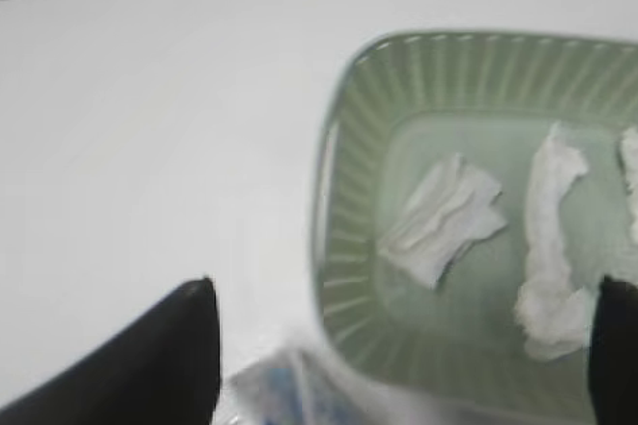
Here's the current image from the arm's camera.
Q1. Determine whether the basket @ (363,201) is positioned to the right of the gripper in the frame. (yes/no)
A1. no

Q2. the depth at the basket @ (363,201) (mm)?
A2. about 338 mm

